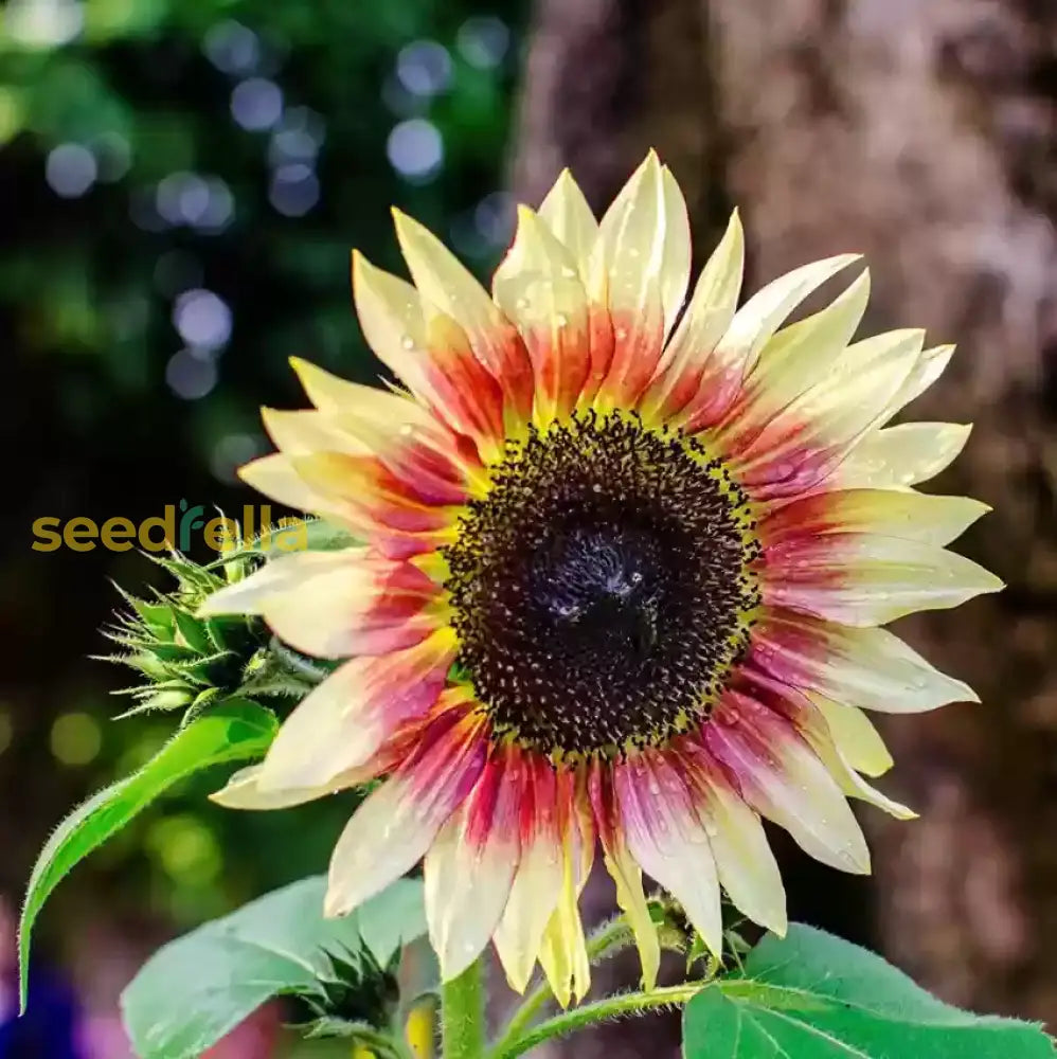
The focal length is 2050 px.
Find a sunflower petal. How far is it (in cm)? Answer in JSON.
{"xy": [634, 283], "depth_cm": 37.5}
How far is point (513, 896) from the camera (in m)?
0.369
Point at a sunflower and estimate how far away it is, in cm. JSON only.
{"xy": [605, 578], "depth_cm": 39.5}
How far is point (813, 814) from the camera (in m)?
0.378
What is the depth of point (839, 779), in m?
0.381
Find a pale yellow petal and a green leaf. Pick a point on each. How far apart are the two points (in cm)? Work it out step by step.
Pale yellow petal: at (870, 578), depth ≈ 38.5 cm
Green leaf: at (139, 792), depth ≈ 35.6 cm
Difference in the image plane ≈ 13.6 cm
Depth difference = 38.5 − 35.6 = 2.9 cm
Distance = √(difference in the image plane² + depth difference²) = √(13.6² + 2.9²) = 13.9 cm
